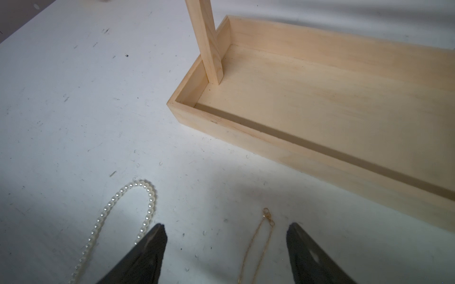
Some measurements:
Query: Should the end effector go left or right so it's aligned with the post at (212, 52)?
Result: Left.
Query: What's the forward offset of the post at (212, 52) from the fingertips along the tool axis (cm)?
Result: 13.4 cm.
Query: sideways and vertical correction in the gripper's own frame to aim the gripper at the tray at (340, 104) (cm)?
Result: Right by 12.9 cm, up by 4.0 cm.
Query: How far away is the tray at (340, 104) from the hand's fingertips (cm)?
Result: 17.9 cm.
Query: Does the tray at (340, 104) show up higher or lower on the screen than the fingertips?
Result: Higher.
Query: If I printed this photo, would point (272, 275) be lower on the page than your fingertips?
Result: Yes.
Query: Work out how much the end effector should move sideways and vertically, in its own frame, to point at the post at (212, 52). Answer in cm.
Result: Left by 1.7 cm, up by 9.0 cm.
